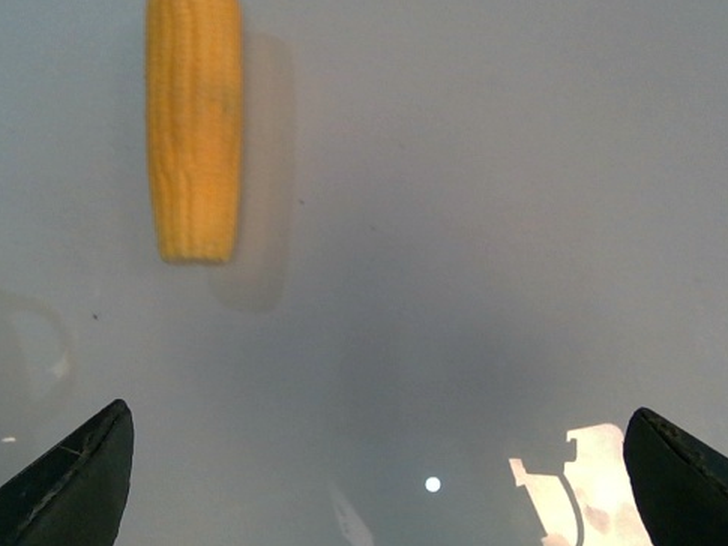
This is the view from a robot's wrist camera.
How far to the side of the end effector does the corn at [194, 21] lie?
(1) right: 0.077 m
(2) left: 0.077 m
(2)

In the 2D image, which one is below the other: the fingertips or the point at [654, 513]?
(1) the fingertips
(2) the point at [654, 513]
(2)

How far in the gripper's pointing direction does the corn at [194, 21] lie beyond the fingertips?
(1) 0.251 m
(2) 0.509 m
(1)

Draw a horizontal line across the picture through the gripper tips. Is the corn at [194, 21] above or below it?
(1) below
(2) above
(2)

